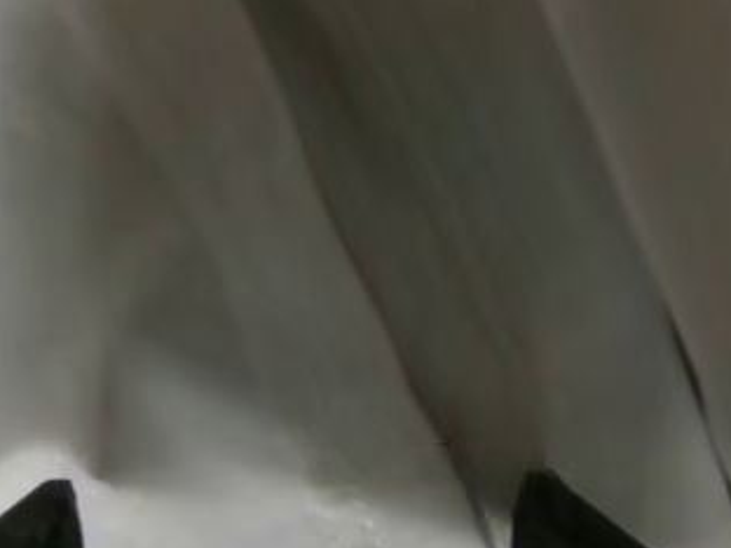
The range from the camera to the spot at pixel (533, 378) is 9.2 centimeters.
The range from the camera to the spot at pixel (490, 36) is 8.1 centimeters.
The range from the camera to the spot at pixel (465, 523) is 9.8 centimeters.
